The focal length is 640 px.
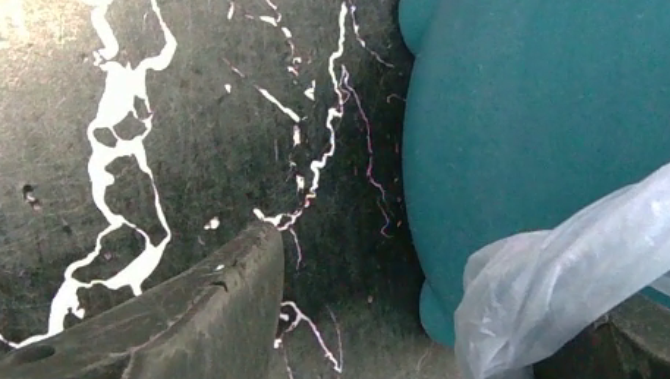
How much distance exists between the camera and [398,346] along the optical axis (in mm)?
243

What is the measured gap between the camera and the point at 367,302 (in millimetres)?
231

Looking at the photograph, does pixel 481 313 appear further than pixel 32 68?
No

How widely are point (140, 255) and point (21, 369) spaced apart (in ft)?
0.352

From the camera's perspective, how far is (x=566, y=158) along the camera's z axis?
149mm

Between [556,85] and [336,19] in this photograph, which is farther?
[336,19]

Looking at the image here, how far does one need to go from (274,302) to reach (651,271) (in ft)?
0.262

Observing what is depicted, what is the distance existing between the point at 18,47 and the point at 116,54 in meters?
0.022

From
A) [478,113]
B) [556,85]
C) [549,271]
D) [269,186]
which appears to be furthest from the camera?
[269,186]

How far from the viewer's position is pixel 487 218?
0.172 m

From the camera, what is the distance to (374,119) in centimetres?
22.4

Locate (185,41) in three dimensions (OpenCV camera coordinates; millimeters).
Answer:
(-40, -41, 177)

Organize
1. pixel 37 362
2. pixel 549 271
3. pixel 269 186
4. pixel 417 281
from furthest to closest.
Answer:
1. pixel 417 281
2. pixel 269 186
3. pixel 549 271
4. pixel 37 362

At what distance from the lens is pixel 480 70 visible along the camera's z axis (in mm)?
175

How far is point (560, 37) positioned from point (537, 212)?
1.78 inches

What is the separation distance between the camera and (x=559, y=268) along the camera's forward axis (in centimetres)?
10.1

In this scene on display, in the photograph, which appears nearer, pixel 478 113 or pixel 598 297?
pixel 598 297

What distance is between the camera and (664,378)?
0.209 feet

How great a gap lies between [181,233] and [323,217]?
0.164 feet

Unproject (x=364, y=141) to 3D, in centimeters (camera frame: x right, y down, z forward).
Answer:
(1.1, -1.7, 22.1)

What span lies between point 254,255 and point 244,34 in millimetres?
86

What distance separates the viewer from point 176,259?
182 mm

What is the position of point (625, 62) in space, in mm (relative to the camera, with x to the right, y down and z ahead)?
(67, -29, 138)
